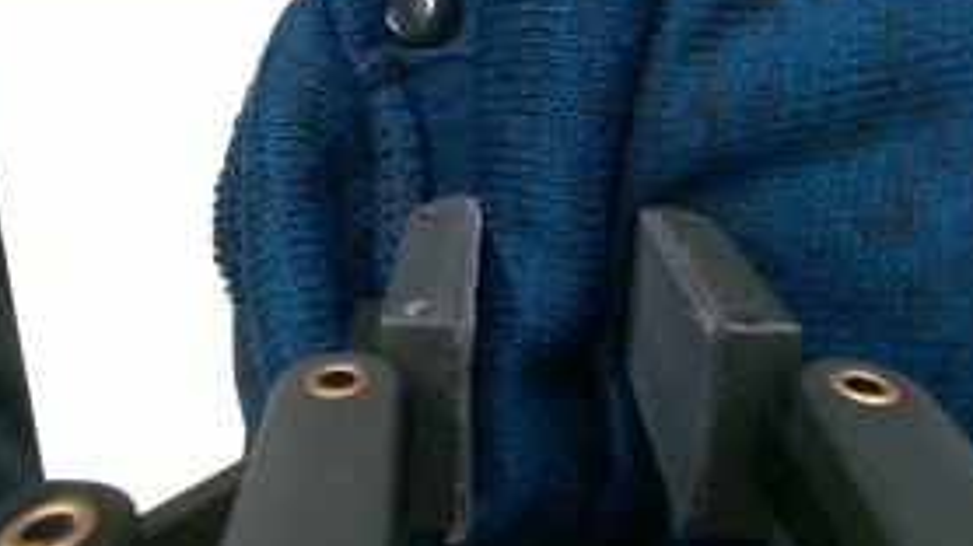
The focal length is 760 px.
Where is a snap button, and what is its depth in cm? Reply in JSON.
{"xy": [421, 5], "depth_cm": 11.0}
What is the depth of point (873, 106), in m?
0.088
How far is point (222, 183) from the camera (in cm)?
12.8
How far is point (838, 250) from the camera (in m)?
0.088
